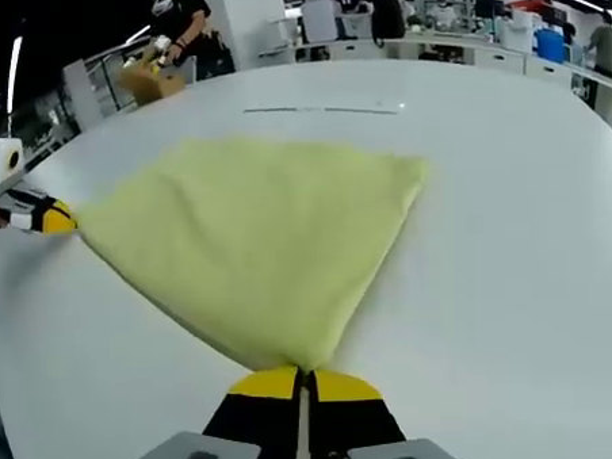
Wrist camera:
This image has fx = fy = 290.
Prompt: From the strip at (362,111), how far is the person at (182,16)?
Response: 144.8 cm

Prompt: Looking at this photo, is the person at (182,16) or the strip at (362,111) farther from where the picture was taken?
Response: The person

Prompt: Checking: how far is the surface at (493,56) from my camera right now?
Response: 144.6 cm

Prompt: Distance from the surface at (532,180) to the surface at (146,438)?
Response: 35.6 cm

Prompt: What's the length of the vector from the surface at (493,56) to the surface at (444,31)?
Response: 363.5 cm

